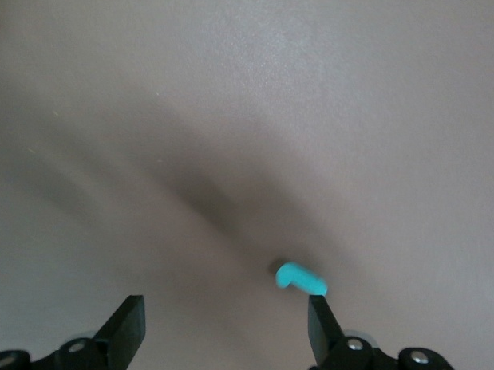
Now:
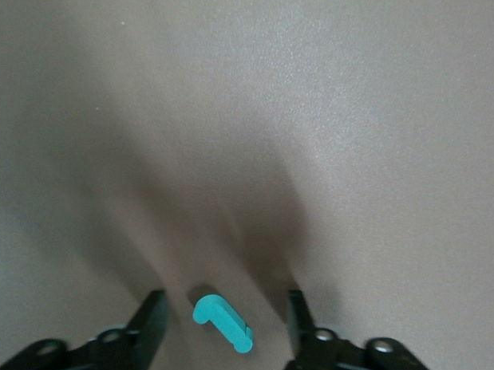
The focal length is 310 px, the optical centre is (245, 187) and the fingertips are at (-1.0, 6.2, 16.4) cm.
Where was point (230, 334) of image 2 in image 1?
[309, 286]
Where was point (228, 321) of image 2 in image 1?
[305, 279]
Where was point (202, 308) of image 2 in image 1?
[283, 275]
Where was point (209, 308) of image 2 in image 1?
[288, 273]
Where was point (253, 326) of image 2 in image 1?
[323, 274]
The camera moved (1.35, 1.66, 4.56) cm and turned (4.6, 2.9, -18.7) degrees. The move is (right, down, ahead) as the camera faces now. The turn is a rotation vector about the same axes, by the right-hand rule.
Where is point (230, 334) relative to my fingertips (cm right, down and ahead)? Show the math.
Same point in image 1: (309, 286)
Lens distortion: small
With the camera's turn undone = (309, 286) rotated by (-4.6, -2.9, 18.7) degrees = (255, 326)
Parallax in x = 255 − 230 = 25 px
Pixels from centre = 255 − 245 = 10 px
Depth = (focal length × move right − pixels from centre × move ahead) ÷ parallax = (310 × 1.35 − 10 × 4.56) ÷ 25 = (418.5 − 45.6) ÷ 25 = 372.9 ÷ 25 = 14.9 cm
Right of the camera = (x − centre x) × depth ÷ focal length = (230 − 245) × 14.9 ÷ 310 = -0.7 cm
Down from the camera = (y − centre y) × depth ÷ focal length = (334 − 187) × 14.9 ÷ 310 = 7.1 cm
Offset = (right, down, depth) − fingertips = (-0.7, 7.1, 14.9) − (-1.0, 6.2, 16.4) = (0.3, 0.9, -1.5) cm
Would the fingertips close on that exact spot? yes
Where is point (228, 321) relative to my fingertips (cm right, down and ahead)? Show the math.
Same point in image 1: (305, 279)
Lens distortion: small
With the camera's turn undone = (305, 279) rotated by (-4.6, -2.9, 18.7) degrees = (253, 318)
Parallax in x = 253 − 228 = 25 px
Pixels from centre = 253 − 245 = 8 px
Depth = (focal length × move right − pixels from centre × move ahead) ÷ parallax = (310 × 1.35 − 8 × 4.56) ÷ 25 = (418.5 − 36.48) ÷ 25 = 382.02 ÷ 25 = 15.3 cm
Right of the camera = (x − centre x) × depth ÷ focal length = (228 − 245) × 15.3 ÷ 310 = -0.8 cm
Down from the camera = (y − centre y) × depth ÷ focal length = (321 − 187) × 15.3 ÷ 310 = 6.6 cm
Offset = (right, down, depth) − fingertips = (-0.8, 6.6, 15.3) − (-1.0, 6.2, 16.4) = (0.2, 0.4, -1.1) cm
Would the fingertips close on that exact spot? yes
